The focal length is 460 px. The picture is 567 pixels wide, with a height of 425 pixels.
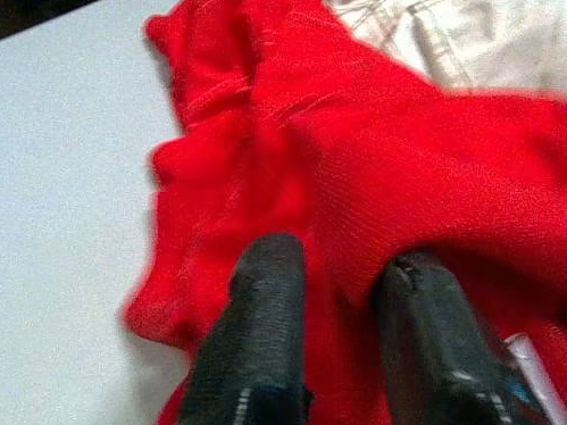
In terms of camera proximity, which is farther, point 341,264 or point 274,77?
point 274,77

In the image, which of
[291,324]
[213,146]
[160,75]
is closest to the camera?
[291,324]

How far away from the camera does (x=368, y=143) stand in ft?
0.343

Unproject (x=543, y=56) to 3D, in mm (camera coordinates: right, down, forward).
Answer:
(169, -101, 290)

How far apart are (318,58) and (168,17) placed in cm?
23.4

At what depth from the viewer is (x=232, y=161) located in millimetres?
310

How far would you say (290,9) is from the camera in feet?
1.283

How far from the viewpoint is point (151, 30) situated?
48.7 centimetres

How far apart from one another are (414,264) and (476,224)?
0.017 metres

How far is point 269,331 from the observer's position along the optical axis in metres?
0.064

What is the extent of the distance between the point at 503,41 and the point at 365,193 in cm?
27.6

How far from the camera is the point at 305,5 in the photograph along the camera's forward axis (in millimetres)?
397

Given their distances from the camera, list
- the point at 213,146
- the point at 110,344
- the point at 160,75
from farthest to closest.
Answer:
the point at 160,75 > the point at 213,146 > the point at 110,344

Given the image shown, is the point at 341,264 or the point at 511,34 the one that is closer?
the point at 341,264

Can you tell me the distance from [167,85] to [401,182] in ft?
1.295

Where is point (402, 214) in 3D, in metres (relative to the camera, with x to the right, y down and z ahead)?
(0.022, 0.000, 0.082)

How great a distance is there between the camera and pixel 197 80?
0.394 meters

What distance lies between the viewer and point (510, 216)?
0.276ft

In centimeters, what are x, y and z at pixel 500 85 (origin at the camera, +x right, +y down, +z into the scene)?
(14.2, -8.3, 29.5)

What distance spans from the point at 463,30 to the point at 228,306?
0.319m

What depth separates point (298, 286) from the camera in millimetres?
74

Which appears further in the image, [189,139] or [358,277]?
[189,139]

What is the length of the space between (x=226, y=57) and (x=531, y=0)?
232mm
